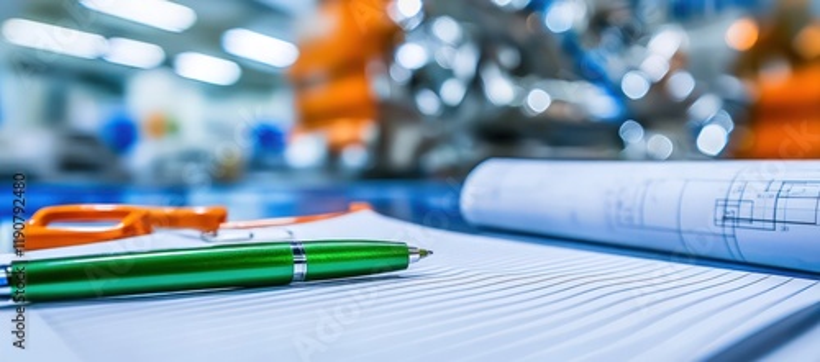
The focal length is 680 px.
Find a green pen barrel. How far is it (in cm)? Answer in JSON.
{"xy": [200, 267], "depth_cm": 19.6}
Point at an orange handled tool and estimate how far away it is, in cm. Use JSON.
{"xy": [141, 223], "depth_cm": 28.7}
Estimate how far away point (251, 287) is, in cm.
20.5
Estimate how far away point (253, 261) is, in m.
0.202
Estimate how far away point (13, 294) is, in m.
0.183
